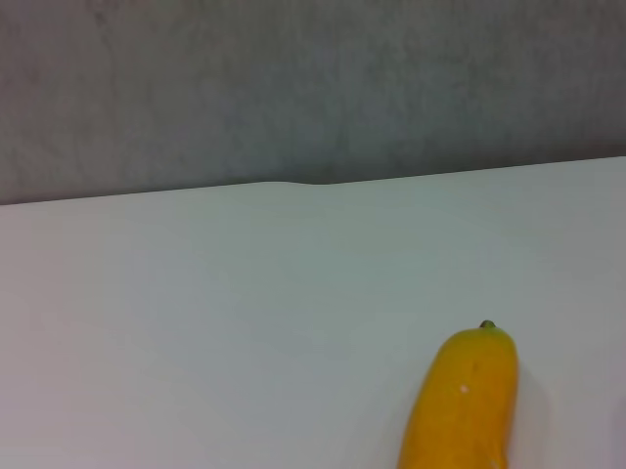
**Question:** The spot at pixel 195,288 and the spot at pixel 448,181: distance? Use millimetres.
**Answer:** roughly 247 millimetres

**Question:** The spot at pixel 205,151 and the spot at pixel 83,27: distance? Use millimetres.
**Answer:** roughly 138 millimetres

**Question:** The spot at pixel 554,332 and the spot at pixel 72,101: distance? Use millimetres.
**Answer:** roughly 413 millimetres

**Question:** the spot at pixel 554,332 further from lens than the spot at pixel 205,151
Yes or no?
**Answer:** no

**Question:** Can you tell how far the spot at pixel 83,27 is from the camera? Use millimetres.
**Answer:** roughly 483 millimetres

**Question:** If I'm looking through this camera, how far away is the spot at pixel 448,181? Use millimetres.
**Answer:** roughly 533 millimetres

